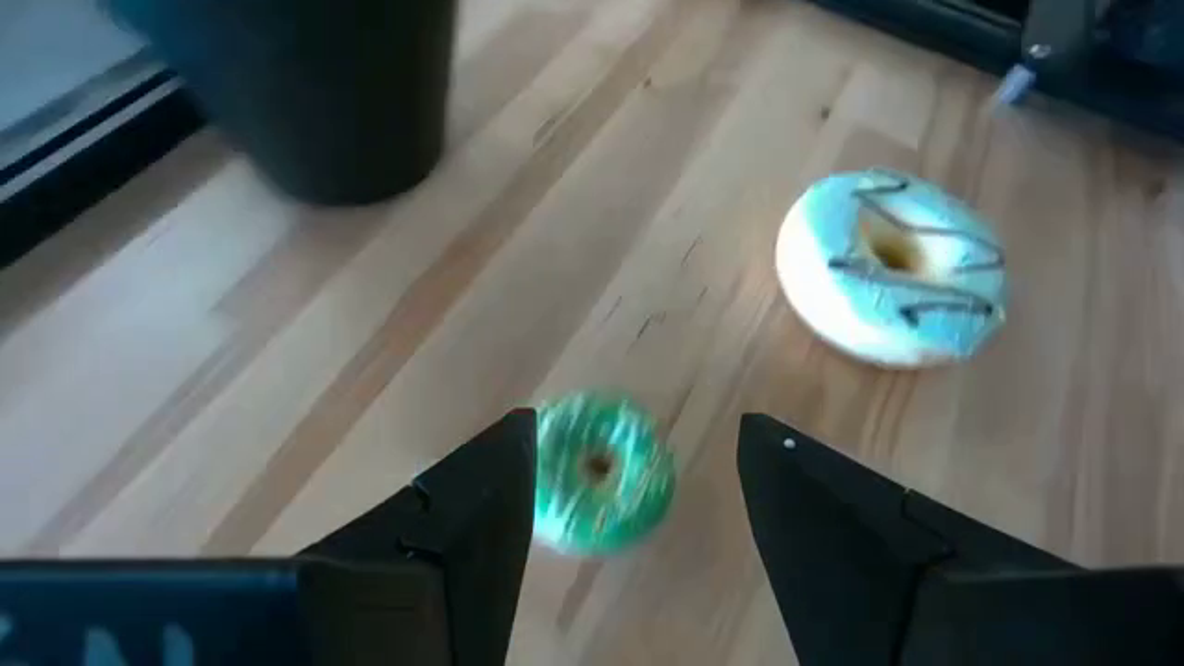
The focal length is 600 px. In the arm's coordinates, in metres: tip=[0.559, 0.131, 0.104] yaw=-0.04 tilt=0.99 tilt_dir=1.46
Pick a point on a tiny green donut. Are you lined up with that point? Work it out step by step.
Tiny green donut: pixel (596, 474)
Where the gripper would land if lowered vertically: (601, 574)
Error right in the picture ≈ -0.003 m
Error up in the picture ≈ 0.023 m
Picture right, in the arm's axes = (cos(yaw), sin(yaw)) = (cos(-0.04), sin(-0.04)) = (0.999, -0.040)
Picture up, in the arm's axes = (-sin(yaw), cos(yaw)) = (0.040, 0.999)
Move = error right · picture right + error up · picture up = -0.003 · (0.999, -0.040) + 0.023 · (0.040, 0.999) = (-0.002, 0.023) m
Goal = tip + move = (0.559, 0.131) + (-0.002, 0.023) = (0.557, 0.154) m
Length of the move = √((-0.002)² + 0.023²) = 0.023 m
Lined up (within 0.02 m)? 0.023 ≥ 0.02, so no
